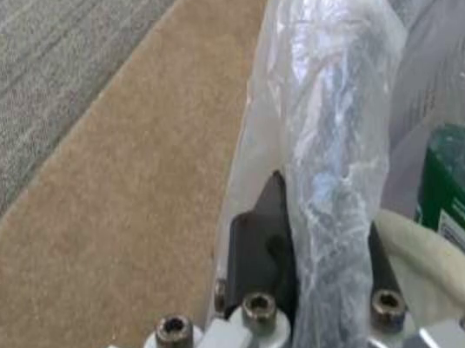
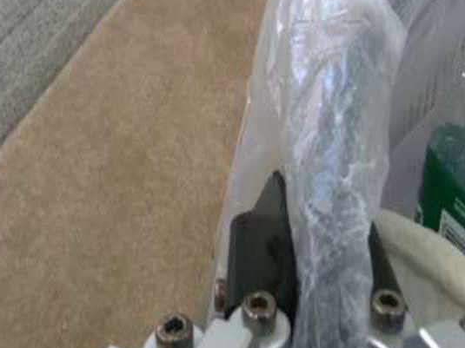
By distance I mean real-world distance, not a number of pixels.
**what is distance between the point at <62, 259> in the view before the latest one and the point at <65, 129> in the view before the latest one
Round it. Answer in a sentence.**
The segment joining the point at <62, 259> in the view before the latest one and the point at <65, 129> in the view before the latest one has a length of 15 centimeters.

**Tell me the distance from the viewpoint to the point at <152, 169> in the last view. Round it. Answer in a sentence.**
The distance between the lens and the point at <152, 169> in the last view is 55 centimeters.

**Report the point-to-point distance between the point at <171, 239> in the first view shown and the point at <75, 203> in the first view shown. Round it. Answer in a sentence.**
A string stretched from the point at <171, 239> in the first view shown to the point at <75, 203> in the first view shown would measure 11 centimeters.

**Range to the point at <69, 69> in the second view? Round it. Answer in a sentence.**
The distance between the lens and the point at <69, 69> in the second view is 62 centimeters.

